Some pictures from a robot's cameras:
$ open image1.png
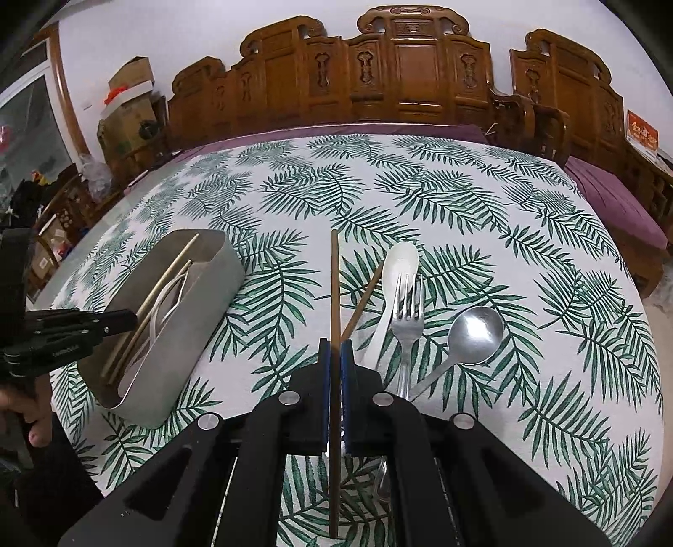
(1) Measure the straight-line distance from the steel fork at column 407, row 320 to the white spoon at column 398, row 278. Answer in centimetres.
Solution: 3.9 cm
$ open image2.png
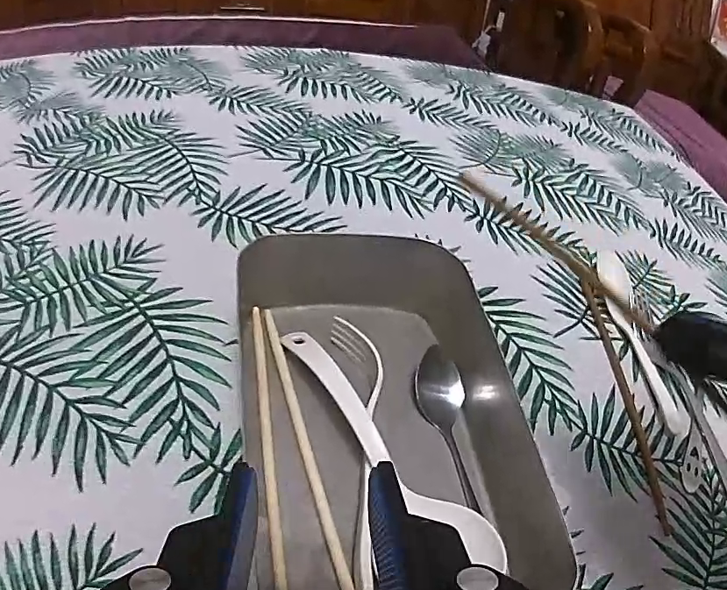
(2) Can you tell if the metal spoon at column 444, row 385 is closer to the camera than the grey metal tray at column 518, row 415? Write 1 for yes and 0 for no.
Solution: 0
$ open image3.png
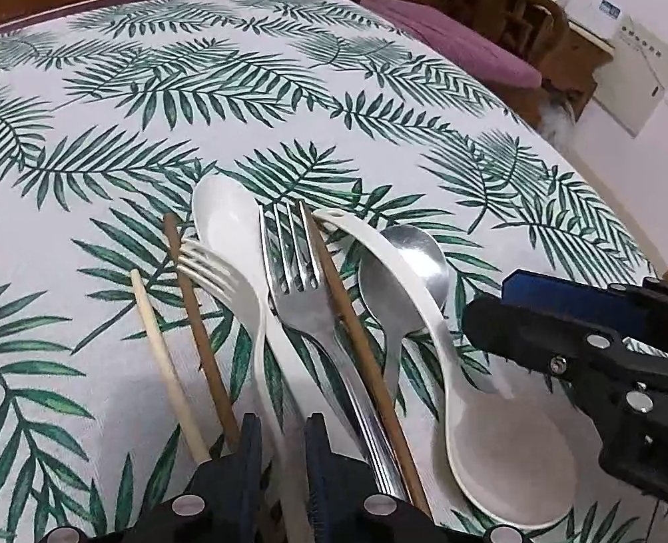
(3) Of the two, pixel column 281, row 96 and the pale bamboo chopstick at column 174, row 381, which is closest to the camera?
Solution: the pale bamboo chopstick at column 174, row 381
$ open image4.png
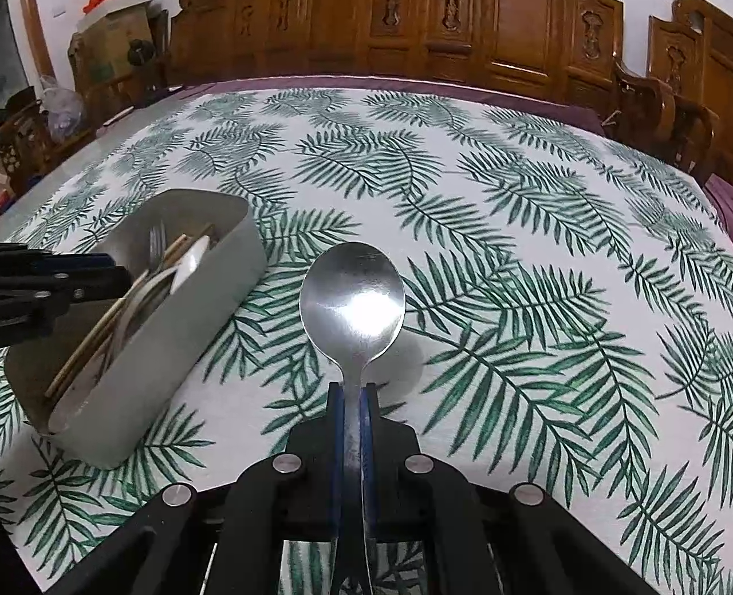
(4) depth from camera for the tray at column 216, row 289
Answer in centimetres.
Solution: 21.2 cm
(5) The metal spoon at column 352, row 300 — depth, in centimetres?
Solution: 14.4 cm
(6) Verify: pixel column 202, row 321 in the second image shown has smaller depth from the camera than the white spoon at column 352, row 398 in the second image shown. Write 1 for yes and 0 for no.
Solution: 0
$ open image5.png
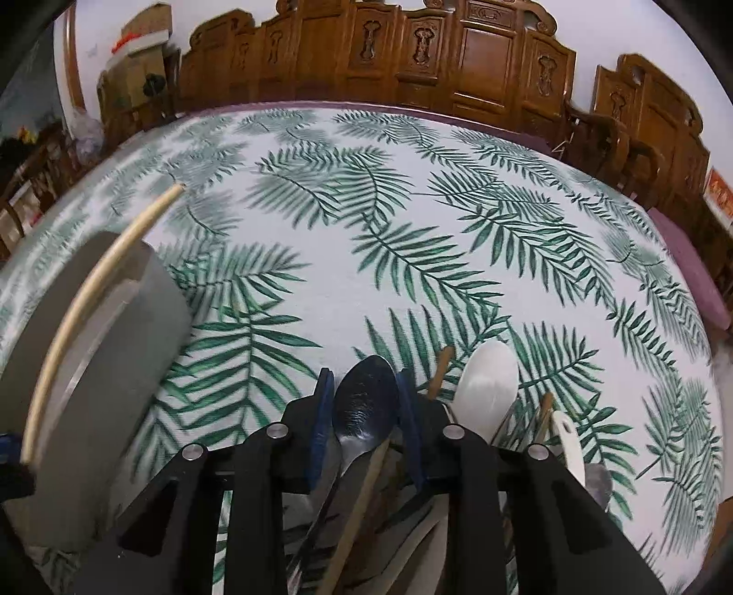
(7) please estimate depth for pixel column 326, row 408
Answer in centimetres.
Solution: 9.6 cm
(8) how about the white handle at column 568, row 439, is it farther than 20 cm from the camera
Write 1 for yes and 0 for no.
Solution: 0
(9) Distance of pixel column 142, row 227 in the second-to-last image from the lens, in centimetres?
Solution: 25.9 cm
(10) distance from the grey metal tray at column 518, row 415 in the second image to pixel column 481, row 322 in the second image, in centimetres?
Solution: 5.6 cm
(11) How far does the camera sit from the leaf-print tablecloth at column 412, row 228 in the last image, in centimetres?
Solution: 21.2 cm
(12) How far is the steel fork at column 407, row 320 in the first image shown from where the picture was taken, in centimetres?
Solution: 20.9 cm
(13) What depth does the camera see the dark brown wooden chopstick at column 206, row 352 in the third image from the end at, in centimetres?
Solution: 14.7 cm
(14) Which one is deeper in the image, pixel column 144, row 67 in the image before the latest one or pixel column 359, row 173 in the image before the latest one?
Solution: pixel column 144, row 67 in the image before the latest one
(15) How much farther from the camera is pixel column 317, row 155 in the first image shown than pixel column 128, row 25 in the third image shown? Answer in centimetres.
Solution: 14.9 cm
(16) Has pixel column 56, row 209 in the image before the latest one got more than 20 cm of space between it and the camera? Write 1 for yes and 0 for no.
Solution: 1
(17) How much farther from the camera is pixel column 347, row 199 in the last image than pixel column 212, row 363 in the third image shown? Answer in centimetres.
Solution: 9.1 cm
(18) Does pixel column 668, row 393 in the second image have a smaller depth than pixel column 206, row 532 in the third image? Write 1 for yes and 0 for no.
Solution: 0
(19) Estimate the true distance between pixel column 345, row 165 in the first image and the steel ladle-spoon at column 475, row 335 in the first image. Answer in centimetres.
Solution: 38.4 cm
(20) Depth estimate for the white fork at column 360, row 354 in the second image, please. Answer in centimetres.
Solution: 30.3 cm
